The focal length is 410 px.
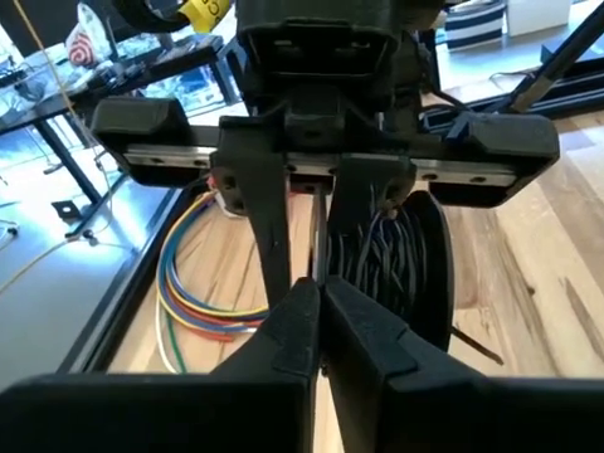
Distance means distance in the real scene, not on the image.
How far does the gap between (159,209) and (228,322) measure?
2.261 m

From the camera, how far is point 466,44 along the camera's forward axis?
284.2cm

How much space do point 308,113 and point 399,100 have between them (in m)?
0.461

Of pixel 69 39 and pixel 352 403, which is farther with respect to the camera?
pixel 69 39

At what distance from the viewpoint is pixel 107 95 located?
195.2cm

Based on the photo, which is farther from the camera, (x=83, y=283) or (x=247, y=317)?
(x=83, y=283)

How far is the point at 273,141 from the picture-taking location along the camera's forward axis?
16.8 centimetres

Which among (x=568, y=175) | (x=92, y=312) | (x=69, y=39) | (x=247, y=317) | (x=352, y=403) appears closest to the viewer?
(x=352, y=403)

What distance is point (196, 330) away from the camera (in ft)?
1.488

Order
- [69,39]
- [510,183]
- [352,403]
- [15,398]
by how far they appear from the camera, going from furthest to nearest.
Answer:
[69,39]
[510,183]
[352,403]
[15,398]

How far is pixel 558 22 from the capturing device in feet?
8.697

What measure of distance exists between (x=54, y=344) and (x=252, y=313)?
1.779 meters

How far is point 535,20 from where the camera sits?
2.652m

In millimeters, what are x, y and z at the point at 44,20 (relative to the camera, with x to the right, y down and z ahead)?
(-1913, -1530, 2880)

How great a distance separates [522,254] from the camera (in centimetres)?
40.7

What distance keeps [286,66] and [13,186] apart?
4.486 metres

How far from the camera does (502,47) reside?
2.668m

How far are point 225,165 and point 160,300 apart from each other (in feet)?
1.289

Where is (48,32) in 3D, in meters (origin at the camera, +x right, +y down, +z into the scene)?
(-1.908, -1.463, 2.918)

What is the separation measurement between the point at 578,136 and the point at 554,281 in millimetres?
249

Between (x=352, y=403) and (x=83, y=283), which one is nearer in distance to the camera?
(x=352, y=403)

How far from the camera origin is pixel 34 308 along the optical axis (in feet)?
6.768

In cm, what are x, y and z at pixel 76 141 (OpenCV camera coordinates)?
(-181.3, -68.1, 313.3)
